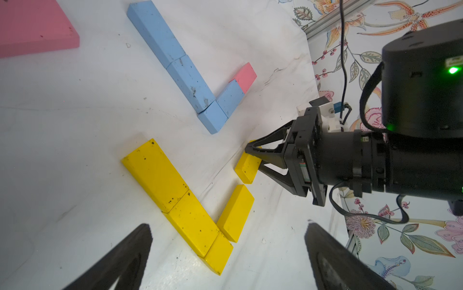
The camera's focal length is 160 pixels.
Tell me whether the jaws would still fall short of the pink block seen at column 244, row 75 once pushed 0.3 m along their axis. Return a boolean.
False
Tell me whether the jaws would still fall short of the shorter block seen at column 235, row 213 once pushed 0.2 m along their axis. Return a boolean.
False
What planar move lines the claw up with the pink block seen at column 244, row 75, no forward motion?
You'd go 0.025 m to the right and 0.057 m up.
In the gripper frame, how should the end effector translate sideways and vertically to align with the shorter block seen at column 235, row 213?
In the gripper's own frame, pointing the fingers straight at the shorter block seen at column 235, row 213 calls for a shift of 0.008 m to the right and 0.080 m down.
